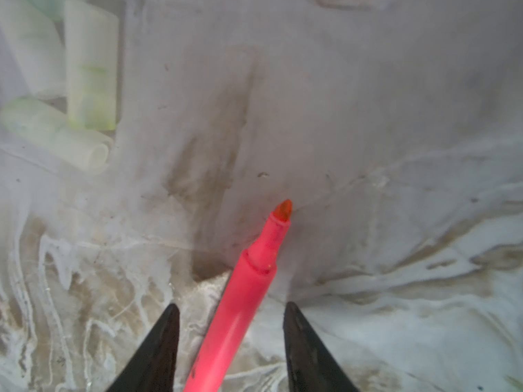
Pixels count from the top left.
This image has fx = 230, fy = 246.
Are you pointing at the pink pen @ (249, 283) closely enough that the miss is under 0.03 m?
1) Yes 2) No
1) Yes
